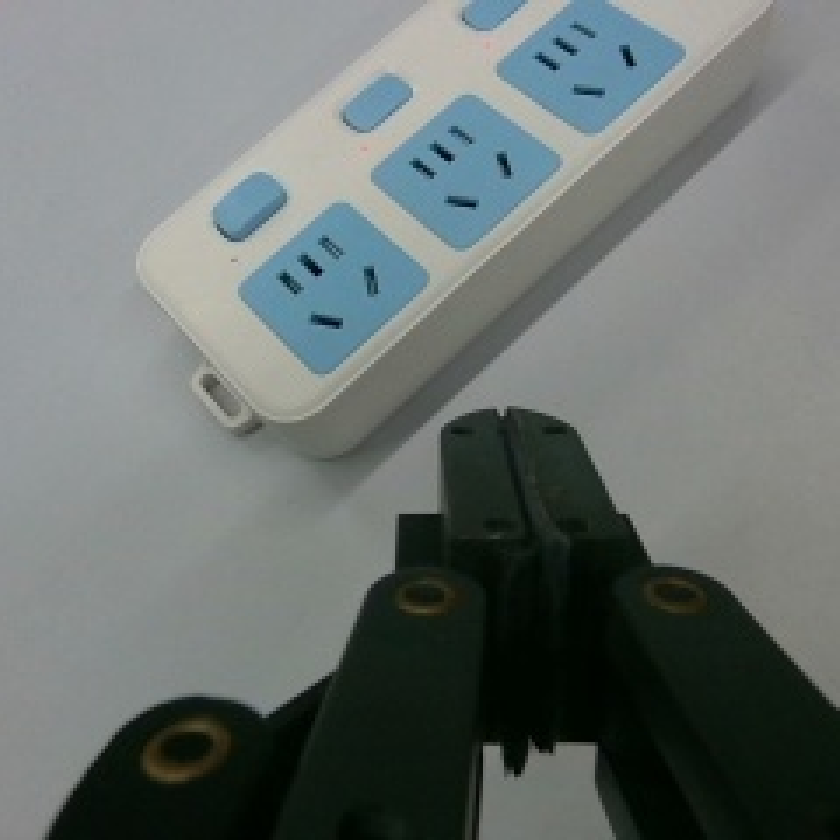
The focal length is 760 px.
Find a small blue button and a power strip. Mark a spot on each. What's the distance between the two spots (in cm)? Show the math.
Small blue button: pixel (253, 201), depth ≈ 18.5 cm
Power strip: pixel (393, 218), depth ≈ 17.9 cm
Gap across the image ≈ 3.5 cm
Depth gap = 18.5 − 17.9 = 0.6 cm
Straight-line distance = √(gap across the image² + depth gap²) = √(3.5² + 0.6²) = 3.6 cm
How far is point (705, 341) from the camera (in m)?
0.189
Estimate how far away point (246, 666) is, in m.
0.178
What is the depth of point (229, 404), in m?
0.200
